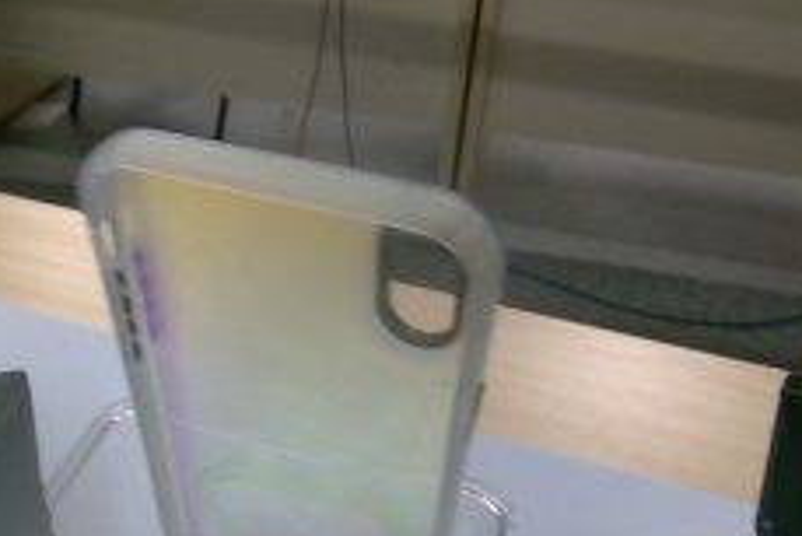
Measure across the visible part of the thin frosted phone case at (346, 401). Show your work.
Physical span ≈ 7.3 cm
Edge pixels: (128, 359), (471, 426)
Span in pixels = sqrt((471 - 128)^2 + (426 - 359)^2) = 349 px
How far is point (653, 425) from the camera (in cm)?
31.0
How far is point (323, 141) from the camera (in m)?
1.543
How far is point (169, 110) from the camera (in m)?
1.999
